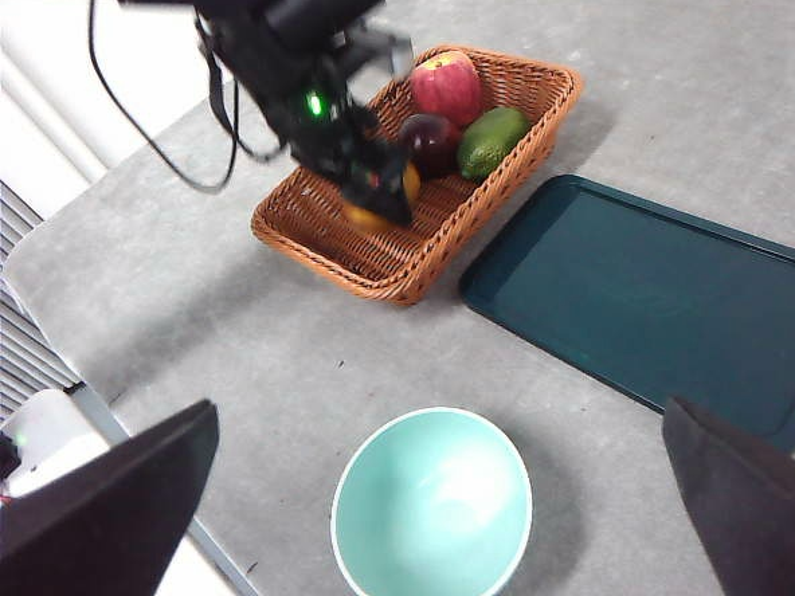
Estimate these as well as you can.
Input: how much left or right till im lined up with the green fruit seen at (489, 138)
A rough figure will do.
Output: right 0.04m
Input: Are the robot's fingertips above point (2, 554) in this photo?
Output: yes
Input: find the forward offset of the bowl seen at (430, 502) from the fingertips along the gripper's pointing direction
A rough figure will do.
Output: 0.22m
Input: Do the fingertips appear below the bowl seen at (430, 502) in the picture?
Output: no
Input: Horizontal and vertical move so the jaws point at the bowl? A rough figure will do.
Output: left 0.01m / down 0.22m
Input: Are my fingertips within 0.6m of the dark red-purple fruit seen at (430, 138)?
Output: yes
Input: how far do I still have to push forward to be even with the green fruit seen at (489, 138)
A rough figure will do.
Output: 0.43m
